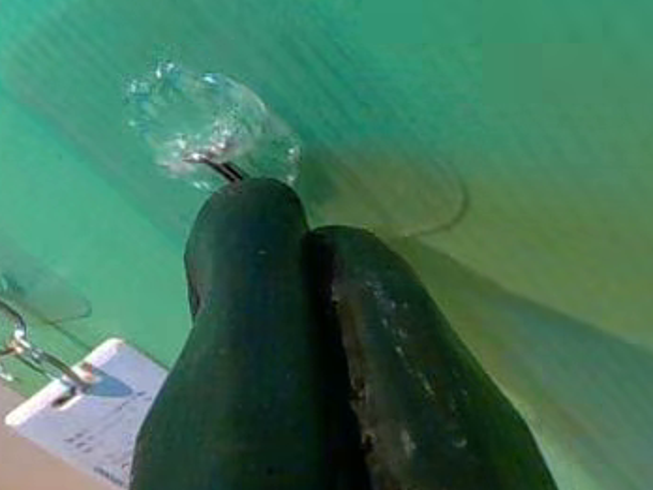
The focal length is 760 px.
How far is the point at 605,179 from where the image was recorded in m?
0.09

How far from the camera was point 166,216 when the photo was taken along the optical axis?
0.422ft

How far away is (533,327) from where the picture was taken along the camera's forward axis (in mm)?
121

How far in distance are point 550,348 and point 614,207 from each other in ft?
0.12

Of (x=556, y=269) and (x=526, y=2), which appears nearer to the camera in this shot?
(x=526, y=2)

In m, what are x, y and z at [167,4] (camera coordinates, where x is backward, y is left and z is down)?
(-0.087, 0.019, -0.028)

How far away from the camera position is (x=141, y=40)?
0.305 feet

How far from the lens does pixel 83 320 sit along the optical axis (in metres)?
0.19

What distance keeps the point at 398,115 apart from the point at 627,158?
25mm

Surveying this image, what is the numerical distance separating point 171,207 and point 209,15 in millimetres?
46

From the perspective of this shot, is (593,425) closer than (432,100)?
No

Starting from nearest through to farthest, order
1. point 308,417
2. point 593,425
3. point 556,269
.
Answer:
1. point 308,417
2. point 556,269
3. point 593,425

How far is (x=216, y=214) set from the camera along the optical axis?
96mm

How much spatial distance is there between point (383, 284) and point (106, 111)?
5.2cm

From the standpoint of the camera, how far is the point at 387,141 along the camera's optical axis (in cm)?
9.6

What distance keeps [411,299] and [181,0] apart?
0.04 meters

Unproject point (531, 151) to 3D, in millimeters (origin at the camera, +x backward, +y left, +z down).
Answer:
(-90, -23, -11)

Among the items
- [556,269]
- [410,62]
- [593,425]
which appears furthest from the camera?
[593,425]

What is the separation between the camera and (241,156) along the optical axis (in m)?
0.11

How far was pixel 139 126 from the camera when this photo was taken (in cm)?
10.8

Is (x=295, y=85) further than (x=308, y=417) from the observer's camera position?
Yes

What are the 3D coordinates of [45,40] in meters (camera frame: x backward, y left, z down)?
(-0.098, 0.038, -0.028)

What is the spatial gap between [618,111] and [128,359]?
5.68 inches
